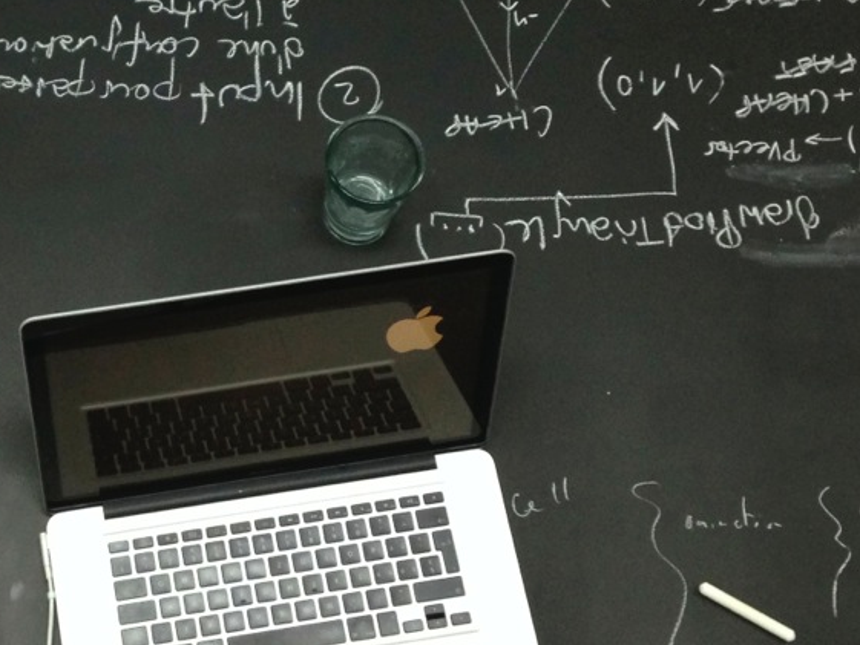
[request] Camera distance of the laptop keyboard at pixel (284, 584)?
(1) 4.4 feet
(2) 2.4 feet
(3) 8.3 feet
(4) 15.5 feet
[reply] (1) 4.4 feet
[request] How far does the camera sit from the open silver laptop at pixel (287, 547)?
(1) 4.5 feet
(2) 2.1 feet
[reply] (1) 4.5 feet
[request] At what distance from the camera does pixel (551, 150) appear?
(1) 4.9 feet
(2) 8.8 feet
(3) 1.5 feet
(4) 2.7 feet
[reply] (1) 4.9 feet
